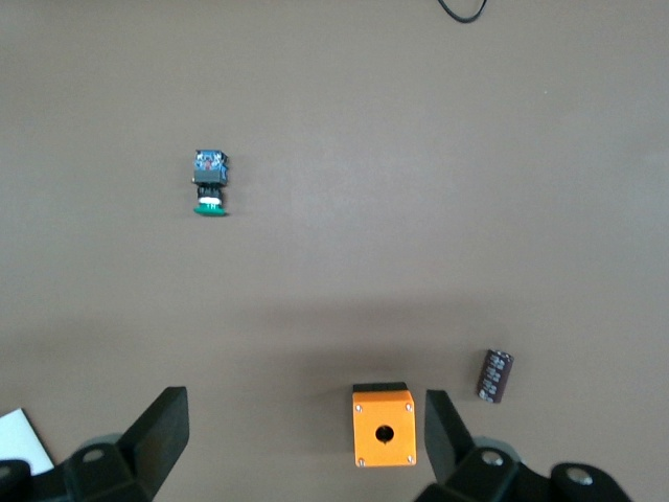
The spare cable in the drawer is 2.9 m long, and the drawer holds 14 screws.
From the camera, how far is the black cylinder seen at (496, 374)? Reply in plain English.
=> The black cylinder seen at (496, 374) has a depth from the camera of 19.9 in.
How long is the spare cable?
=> 2.9 m
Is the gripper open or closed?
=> The gripper is open, with its jaws apart.
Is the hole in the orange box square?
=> No, it's round.
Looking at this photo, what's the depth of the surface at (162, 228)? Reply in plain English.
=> From the lens, the surface at (162, 228) is about 20.9 in away.
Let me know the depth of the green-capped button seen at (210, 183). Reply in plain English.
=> The range from the camera to the green-capped button seen at (210, 183) is 19.8 in.
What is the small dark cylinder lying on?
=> The plain grey surface
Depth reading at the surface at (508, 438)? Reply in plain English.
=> Along the camera's viewing axis, the surface at (508, 438) is 21.1 in out.
